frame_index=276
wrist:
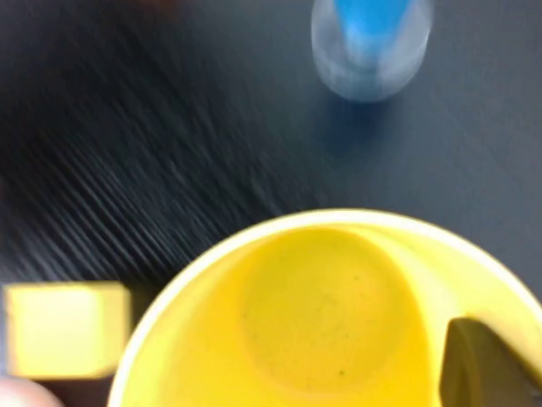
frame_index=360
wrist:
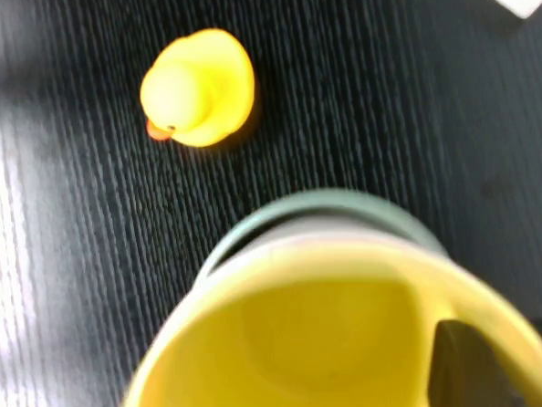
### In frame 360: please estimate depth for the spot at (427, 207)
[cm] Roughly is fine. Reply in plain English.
Roughly 26 centimeters.

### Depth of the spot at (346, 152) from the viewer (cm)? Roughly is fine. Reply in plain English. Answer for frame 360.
26 centimeters.

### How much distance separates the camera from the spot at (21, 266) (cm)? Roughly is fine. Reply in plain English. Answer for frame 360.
I'd say 27 centimeters.

